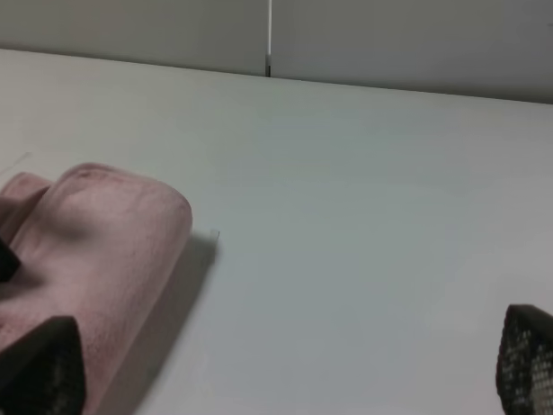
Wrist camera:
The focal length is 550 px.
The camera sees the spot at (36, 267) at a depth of 15.7 inches.
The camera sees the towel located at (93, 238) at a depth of 16.1 inches.
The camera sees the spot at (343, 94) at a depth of 25.5 inches.
